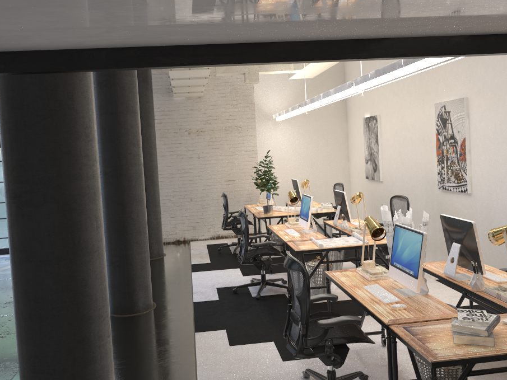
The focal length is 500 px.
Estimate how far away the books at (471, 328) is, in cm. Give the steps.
Edge pixels: (451, 319), (498, 324)
Real size ≈ 26.1 cm
Size in the image = √((498 − 451)² + (324 − 319)²) = 47 px
Distance from the camera = focal length × real size / size in the image = 500 × 26.1 / 47 = 277.7 cm
